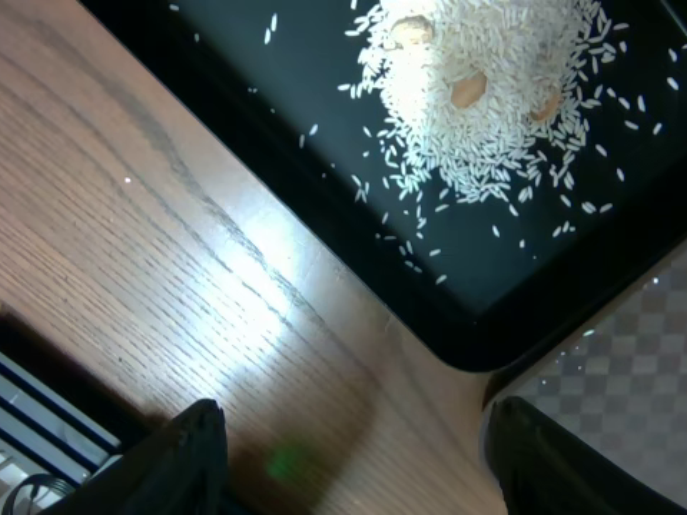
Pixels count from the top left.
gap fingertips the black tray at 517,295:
6.7 in
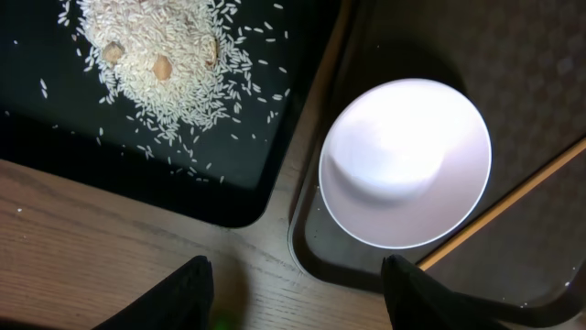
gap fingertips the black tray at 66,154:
9.1 in
